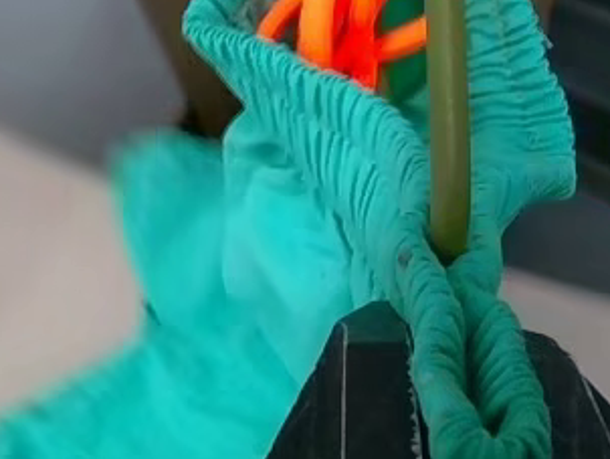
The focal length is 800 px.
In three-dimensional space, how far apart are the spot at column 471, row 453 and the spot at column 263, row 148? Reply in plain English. I'd say 0.087 meters.
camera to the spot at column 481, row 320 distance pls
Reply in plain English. Around 0.077 meters.
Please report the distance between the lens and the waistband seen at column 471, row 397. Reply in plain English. Depth: 0.070 meters.
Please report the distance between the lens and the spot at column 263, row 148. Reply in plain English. Somewhere near 0.140 meters.
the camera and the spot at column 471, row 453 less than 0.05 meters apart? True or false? False.
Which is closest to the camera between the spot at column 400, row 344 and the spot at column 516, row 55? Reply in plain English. The spot at column 400, row 344 is closer to the camera.
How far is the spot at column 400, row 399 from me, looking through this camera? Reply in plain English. It's about 0.068 meters away.
